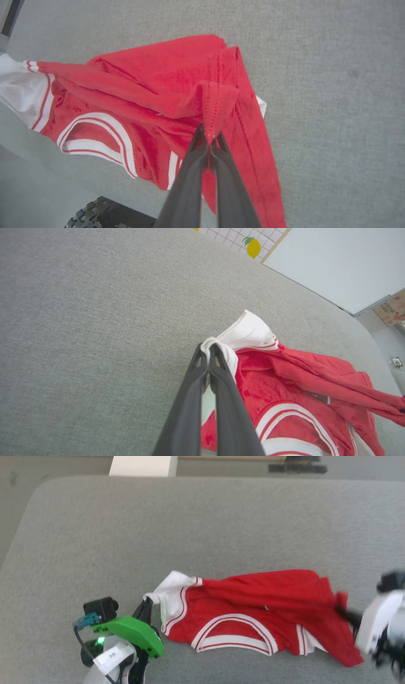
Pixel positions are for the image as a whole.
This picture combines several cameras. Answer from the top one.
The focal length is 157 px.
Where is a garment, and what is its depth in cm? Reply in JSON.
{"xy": [177, 72], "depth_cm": 15.9}
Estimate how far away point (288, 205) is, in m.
0.139
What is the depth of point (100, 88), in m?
0.164
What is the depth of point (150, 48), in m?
0.182
